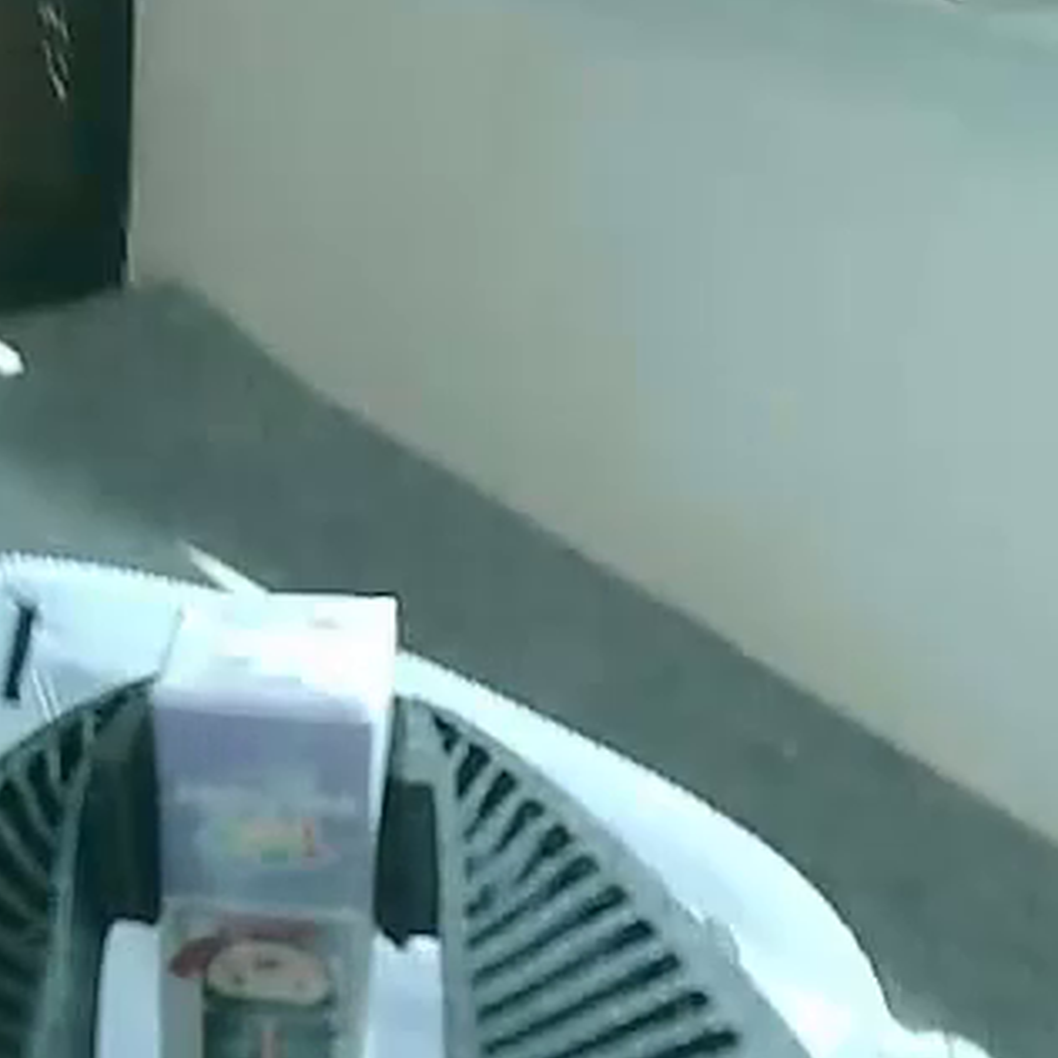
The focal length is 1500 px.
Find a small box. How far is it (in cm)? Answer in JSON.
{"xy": [272, 684], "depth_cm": 11.3}
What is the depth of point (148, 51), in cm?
73.5
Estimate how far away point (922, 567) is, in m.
0.508
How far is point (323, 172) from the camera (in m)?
0.669
